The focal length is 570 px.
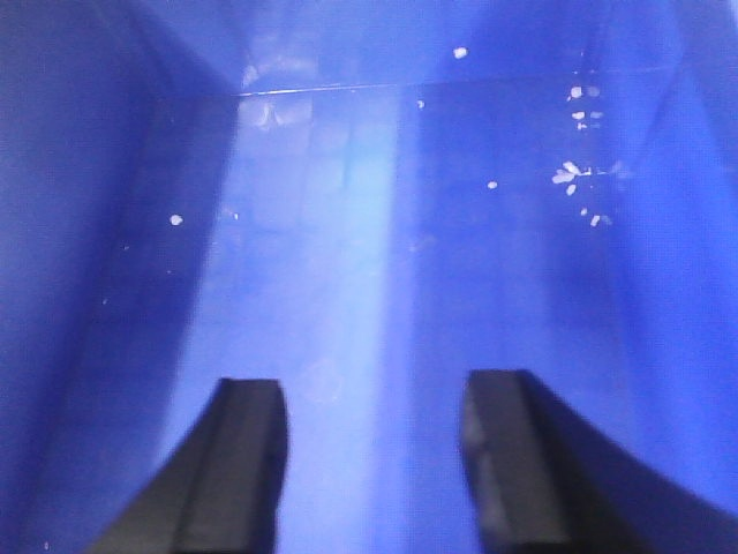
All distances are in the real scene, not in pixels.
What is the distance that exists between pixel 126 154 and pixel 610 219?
1.034 ft

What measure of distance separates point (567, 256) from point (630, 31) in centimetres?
12.2

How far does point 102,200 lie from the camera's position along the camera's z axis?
1.203 feet

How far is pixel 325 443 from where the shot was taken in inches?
11.61

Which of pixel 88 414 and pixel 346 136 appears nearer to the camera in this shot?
pixel 88 414

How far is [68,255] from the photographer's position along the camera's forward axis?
33.7cm

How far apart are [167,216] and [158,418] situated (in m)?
0.135

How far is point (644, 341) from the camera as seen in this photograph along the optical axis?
0.283m

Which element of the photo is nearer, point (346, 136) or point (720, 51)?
point (720, 51)

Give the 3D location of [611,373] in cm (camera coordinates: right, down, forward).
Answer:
(12.3, 5.9, 29.2)

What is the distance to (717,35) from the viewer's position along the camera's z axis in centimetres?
20.3

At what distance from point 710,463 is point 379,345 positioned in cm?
16.1

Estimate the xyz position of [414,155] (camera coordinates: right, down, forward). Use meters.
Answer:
(0.030, -0.068, 0.379)

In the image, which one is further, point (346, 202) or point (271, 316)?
point (346, 202)

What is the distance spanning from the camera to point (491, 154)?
370mm

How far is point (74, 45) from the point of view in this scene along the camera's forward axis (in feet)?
1.138

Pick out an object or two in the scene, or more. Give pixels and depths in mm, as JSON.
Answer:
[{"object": "inner wall", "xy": [578, 173], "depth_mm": 354}]

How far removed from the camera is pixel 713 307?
0.686ft
